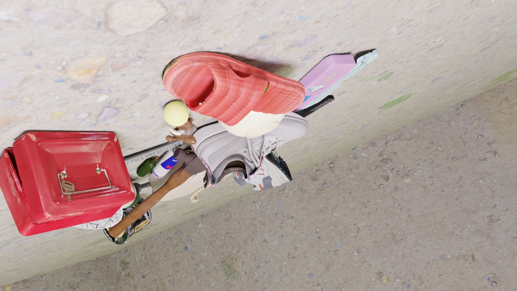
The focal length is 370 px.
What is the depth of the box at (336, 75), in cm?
78.0
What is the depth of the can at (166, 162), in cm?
85.4
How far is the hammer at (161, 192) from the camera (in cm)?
86.6
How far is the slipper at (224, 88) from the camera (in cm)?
54.9
